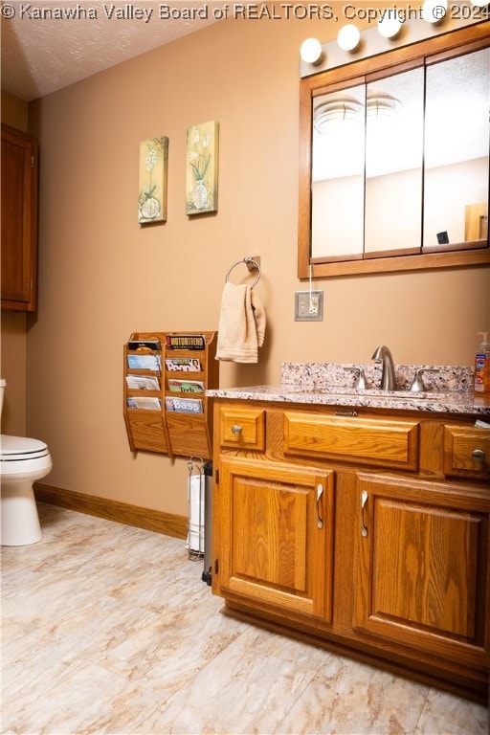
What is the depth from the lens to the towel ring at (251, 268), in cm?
236.5
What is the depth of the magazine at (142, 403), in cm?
268.6
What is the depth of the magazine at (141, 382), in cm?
268.2
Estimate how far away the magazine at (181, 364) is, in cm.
252.0
